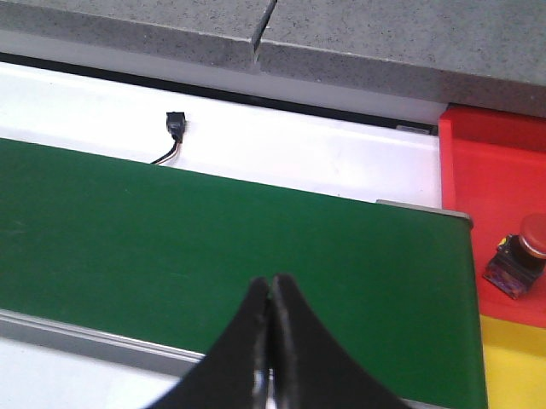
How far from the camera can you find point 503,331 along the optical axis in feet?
1.104

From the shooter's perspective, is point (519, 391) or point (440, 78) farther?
point (440, 78)

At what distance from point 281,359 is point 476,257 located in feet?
1.194

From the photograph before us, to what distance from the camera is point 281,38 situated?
0.453 meters

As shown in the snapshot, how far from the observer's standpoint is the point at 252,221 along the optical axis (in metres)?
0.338

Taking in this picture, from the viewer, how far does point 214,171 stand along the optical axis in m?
0.461

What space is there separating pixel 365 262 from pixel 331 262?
0.085 ft

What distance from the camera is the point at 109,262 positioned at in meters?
0.313

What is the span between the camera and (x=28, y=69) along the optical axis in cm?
56.8

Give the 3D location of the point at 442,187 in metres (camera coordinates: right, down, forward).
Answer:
(0.167, -0.007, 0.411)

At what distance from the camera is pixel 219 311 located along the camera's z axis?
29.2 centimetres

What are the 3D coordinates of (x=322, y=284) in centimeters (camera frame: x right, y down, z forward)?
(3.8, 6.5, 30.7)

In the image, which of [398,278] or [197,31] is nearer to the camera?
[398,278]

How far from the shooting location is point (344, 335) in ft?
0.933

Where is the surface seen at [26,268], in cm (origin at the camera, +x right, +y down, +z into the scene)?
(-17.6, 5.4, 30.7)

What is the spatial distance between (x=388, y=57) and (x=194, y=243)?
278mm

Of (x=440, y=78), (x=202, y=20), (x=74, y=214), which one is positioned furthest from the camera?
(x=202, y=20)

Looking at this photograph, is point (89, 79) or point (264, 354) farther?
point (89, 79)

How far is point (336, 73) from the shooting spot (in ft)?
1.504

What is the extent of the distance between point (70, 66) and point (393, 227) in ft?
1.559

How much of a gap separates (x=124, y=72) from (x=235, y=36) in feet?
0.593

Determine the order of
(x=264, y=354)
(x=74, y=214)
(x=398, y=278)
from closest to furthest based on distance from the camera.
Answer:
(x=264, y=354) < (x=398, y=278) < (x=74, y=214)

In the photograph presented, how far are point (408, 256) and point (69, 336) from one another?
250 millimetres
